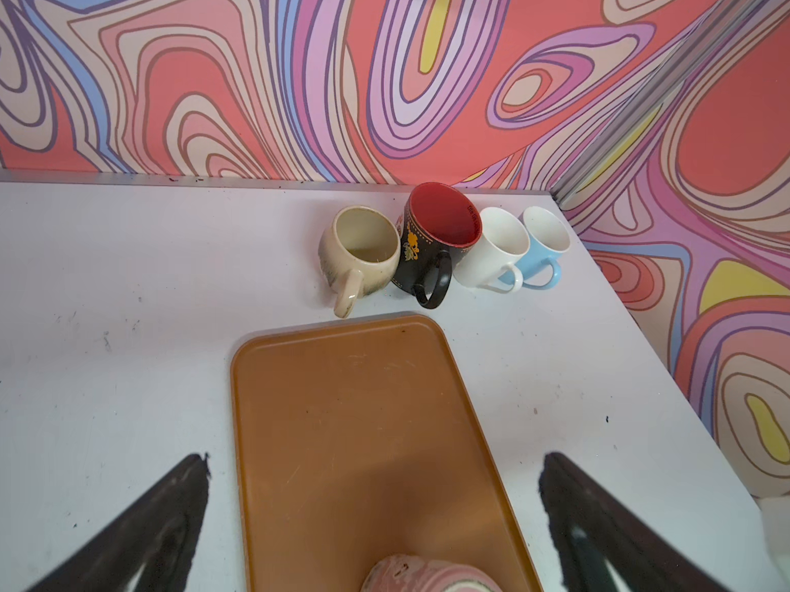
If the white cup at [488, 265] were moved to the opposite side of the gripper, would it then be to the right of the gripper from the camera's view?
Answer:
no
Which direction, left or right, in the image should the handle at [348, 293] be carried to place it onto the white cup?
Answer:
right
